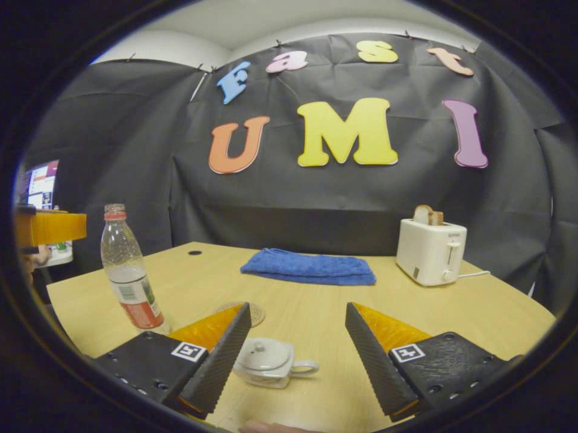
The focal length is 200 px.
For this image, is the surface at (300, 314) less than 10 cm away from the camera?
Answer:
No.
Calculate the distance from the surface at (244, 245) to the surface at (300, 314).
Answer:
53.1 cm.
Give the depth of the surface at (404, 135) relative to the camera.
Answer:
52.0 cm.
Determine the distance from the surface at (184, 339) to the surface at (259, 312).
Answer:
27.1 cm.
Compared with the surface at (184, 339), is the surface at (259, 312) closer to the camera?
Answer:
No.
Between the surface at (404, 135) and the surface at (258, 237), how far is it?
Answer:
69.9 cm.
So how far away from us is the surface at (198, 89) in this picture?
Answer:
100.7 cm.
Report the depth value at the surface at (244, 245).
Answer:
79.9 cm.
